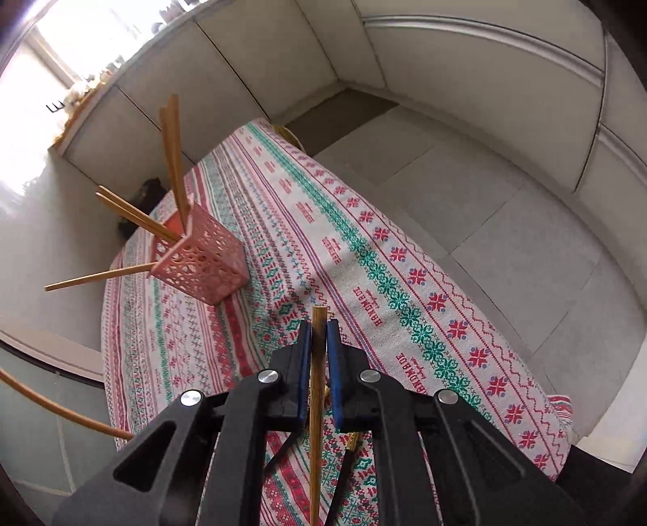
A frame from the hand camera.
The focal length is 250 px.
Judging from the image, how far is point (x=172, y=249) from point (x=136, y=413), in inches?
11.9
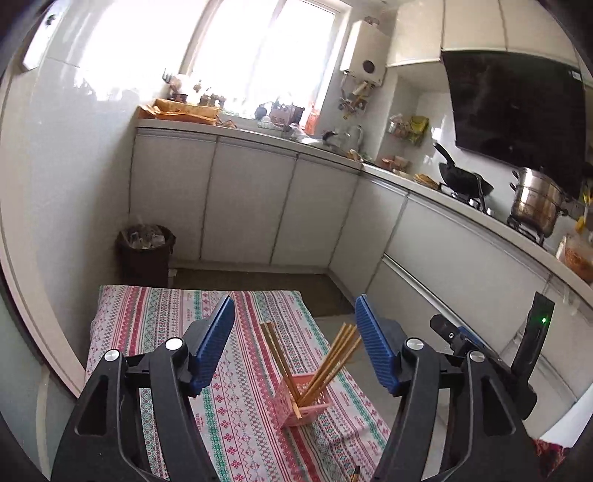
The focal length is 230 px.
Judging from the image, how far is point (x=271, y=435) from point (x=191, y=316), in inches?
13.4
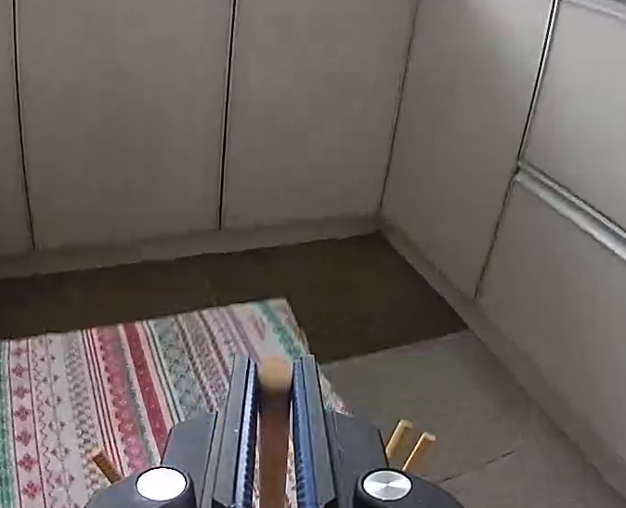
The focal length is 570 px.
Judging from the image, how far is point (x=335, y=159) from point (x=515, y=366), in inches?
22.8
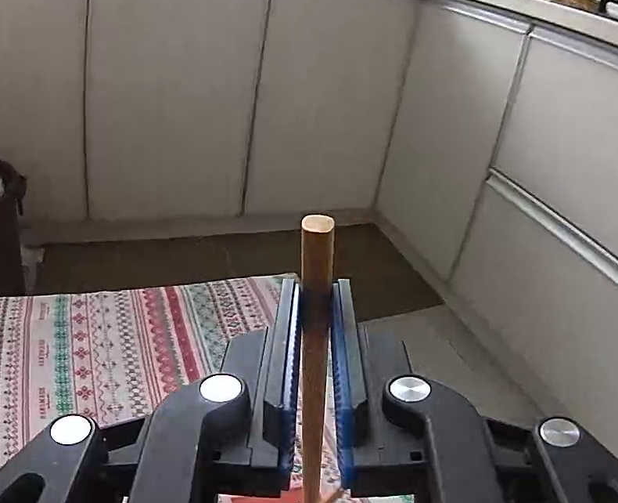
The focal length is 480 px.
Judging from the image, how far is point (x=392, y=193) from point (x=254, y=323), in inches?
31.9
